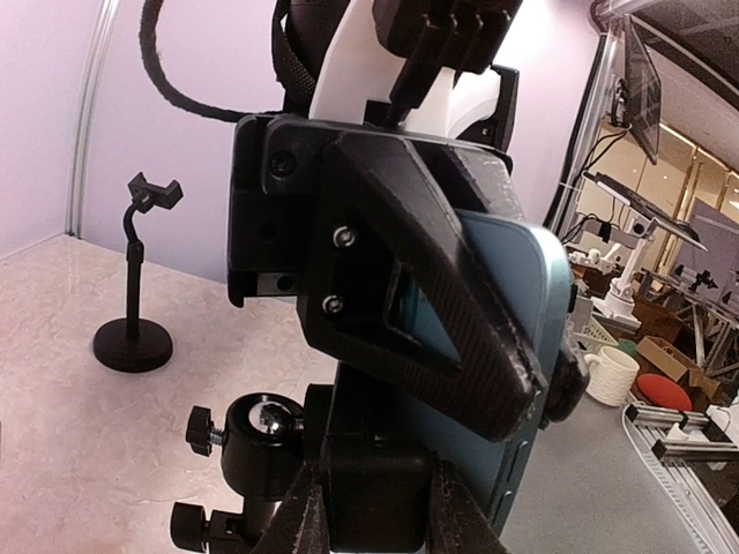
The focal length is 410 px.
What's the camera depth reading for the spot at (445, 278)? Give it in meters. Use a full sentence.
The distance from the camera to the spot at (445, 278) is 0.079 meters.
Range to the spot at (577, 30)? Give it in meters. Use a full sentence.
The camera is separated from the spot at (577, 30) by 0.630 meters.
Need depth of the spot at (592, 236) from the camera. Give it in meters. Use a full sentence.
In camera coordinates, the spot at (592, 236) has a depth of 0.779 meters.
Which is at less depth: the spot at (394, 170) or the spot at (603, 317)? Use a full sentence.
Of the spot at (394, 170) and the spot at (603, 317), the shallower in depth is the spot at (394, 170).
